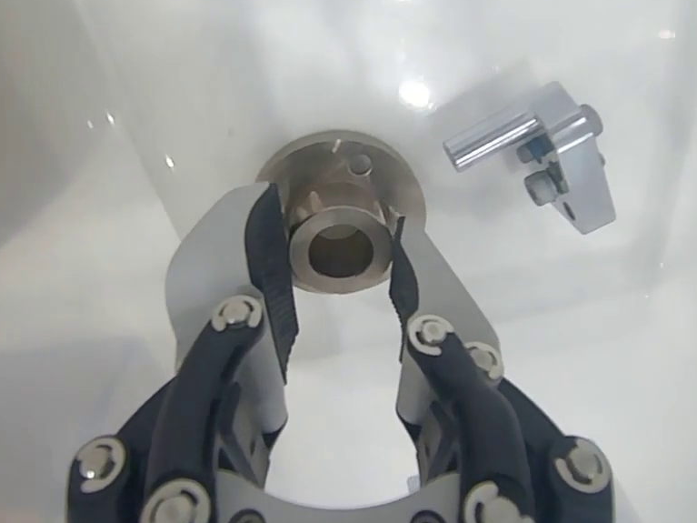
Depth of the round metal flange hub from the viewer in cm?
13 cm
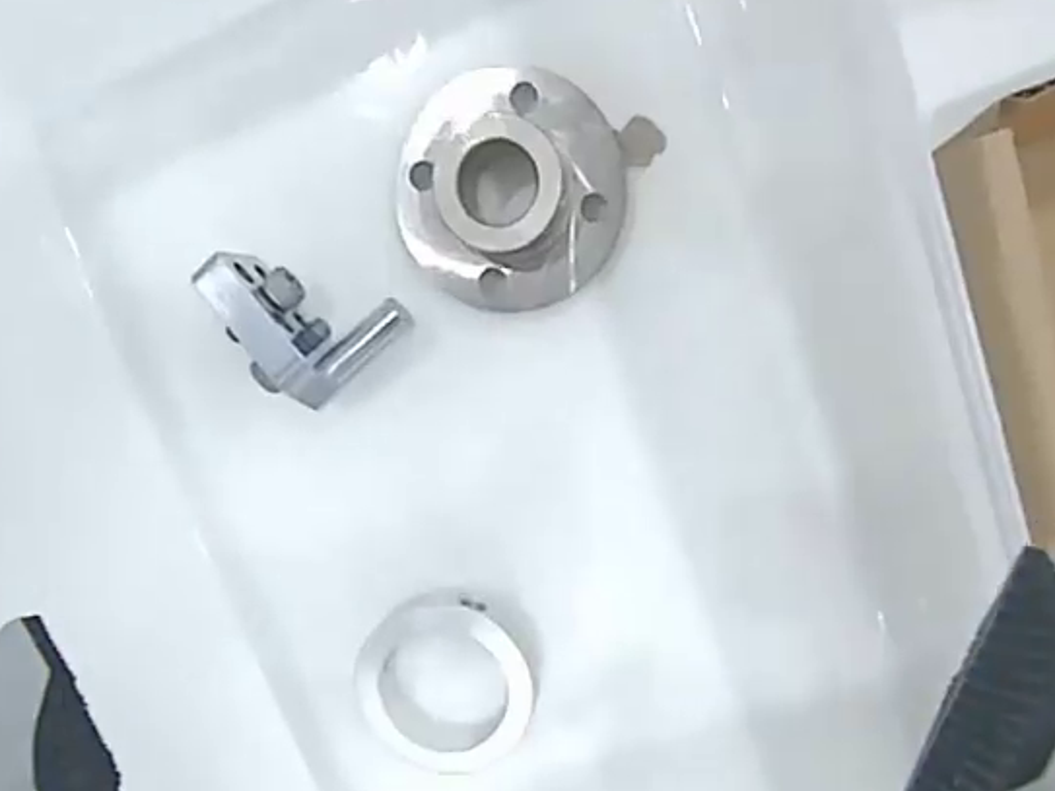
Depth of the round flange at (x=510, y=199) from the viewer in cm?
24 cm
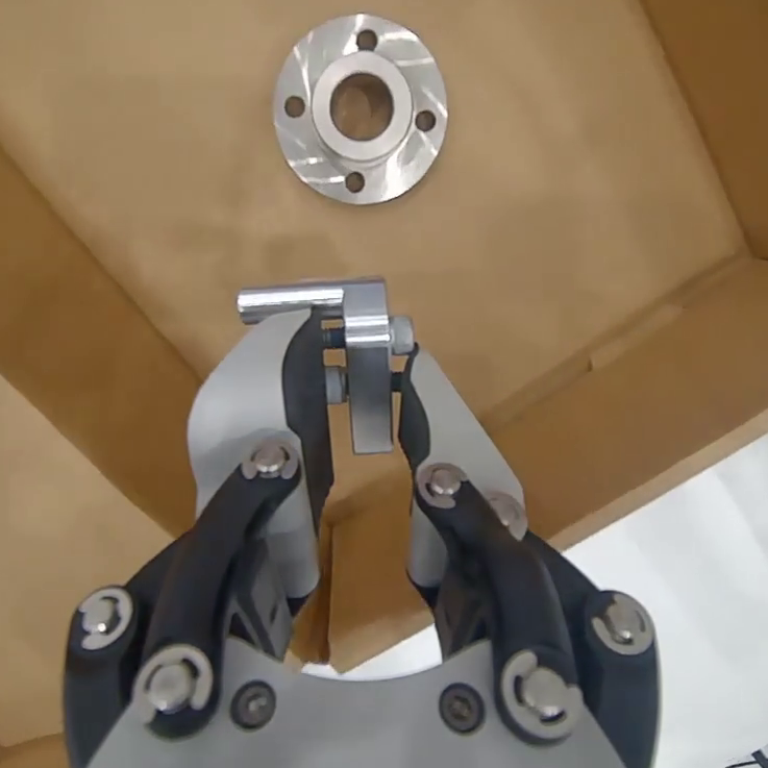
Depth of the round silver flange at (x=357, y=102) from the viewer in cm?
17 cm
